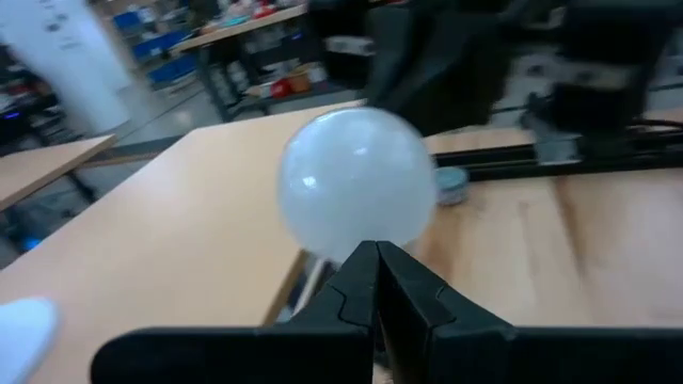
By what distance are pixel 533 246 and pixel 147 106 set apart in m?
5.747

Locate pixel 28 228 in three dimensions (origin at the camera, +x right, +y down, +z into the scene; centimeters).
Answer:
(-134.8, 14.4, 145.7)

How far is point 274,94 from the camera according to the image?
2699 millimetres

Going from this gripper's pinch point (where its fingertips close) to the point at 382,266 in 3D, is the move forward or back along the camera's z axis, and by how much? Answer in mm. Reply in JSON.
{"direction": "back", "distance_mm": 23}

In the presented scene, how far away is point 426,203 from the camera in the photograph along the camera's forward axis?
0.415 ft

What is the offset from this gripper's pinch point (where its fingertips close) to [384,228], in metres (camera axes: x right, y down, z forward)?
(0.004, -0.007, 0.010)

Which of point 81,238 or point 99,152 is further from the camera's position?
point 99,152

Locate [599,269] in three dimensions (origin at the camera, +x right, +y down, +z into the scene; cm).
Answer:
(27.9, 8.2, 37.6)

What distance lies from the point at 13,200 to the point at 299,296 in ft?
3.735

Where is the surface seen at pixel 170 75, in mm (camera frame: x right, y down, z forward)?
(-2700, -1857, 5310)

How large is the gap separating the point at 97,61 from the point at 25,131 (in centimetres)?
317.0

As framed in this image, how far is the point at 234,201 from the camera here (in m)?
0.731

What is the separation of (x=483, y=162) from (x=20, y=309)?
32.20 inches

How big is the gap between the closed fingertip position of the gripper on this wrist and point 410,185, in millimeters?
29

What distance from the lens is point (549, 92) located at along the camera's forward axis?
0.177 meters

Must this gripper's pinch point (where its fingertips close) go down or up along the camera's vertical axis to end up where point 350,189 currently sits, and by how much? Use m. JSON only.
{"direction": "up", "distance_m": 0.021}

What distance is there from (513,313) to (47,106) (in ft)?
8.085

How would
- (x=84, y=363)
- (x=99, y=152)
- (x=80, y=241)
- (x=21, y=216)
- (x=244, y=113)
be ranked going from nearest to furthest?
(x=84, y=363)
(x=80, y=241)
(x=99, y=152)
(x=21, y=216)
(x=244, y=113)

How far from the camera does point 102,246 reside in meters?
0.716

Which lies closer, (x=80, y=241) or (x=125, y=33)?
(x=80, y=241)

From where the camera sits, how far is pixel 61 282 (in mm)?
646

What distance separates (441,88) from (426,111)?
0.013 metres

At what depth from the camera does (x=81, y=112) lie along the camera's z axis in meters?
4.149

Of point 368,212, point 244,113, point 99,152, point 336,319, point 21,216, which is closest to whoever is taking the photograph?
point 336,319

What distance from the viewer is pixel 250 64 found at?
2.972 m

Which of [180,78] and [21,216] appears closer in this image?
[21,216]

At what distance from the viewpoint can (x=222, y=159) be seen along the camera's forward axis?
94.2 cm
